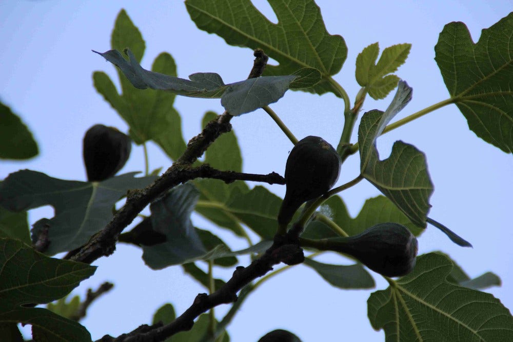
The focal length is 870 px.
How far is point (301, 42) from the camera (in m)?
0.731
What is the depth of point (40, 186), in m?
0.681
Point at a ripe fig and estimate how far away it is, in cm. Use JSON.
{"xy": [380, 248], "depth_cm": 59.9}
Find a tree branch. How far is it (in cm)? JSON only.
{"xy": [159, 184], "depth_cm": 63.5}
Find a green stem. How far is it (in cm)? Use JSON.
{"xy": [409, 119], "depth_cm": 68.0}
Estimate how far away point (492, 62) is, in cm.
68.9
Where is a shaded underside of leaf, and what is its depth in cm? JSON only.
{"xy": [204, 84], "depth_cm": 59.3}
